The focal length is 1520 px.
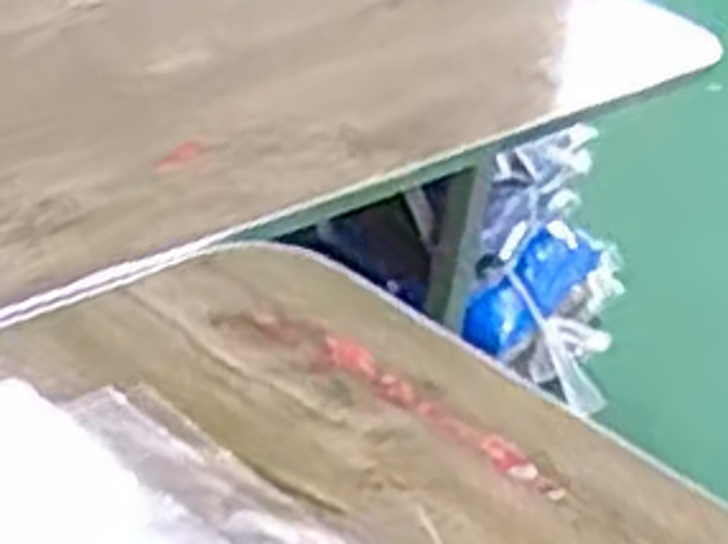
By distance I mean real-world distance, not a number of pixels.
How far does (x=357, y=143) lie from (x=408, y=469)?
1.265 ft

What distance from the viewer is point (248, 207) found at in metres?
1.015

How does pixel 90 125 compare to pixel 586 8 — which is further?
pixel 586 8

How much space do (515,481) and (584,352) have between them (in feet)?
2.780

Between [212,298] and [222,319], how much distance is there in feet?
0.068

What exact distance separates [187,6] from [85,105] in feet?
0.817

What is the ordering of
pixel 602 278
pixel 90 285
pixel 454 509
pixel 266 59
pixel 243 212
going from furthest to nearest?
pixel 602 278 → pixel 266 59 → pixel 243 212 → pixel 90 285 → pixel 454 509

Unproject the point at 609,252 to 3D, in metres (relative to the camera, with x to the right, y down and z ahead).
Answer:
(0.267, -0.020, 1.707)

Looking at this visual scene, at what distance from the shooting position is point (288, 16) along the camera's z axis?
1.344m

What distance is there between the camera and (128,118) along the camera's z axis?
1.120 m

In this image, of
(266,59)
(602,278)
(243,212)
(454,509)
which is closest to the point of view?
(454,509)

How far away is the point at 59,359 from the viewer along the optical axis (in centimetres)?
84.1

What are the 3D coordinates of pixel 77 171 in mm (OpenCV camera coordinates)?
(-198, -70, 1039)

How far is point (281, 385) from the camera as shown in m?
0.846

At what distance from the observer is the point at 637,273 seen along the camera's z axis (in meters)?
1.777

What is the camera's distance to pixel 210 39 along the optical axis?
1286 millimetres

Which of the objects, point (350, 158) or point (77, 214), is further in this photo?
point (350, 158)

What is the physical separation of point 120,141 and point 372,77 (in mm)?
241

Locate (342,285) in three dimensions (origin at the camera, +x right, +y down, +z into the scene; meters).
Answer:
(-0.013, 0.009, 0.933)

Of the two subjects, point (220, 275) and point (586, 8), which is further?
point (586, 8)

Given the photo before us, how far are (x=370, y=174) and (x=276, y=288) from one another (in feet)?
0.655

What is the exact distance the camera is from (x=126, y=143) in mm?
1087

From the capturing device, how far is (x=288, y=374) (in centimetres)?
85.5
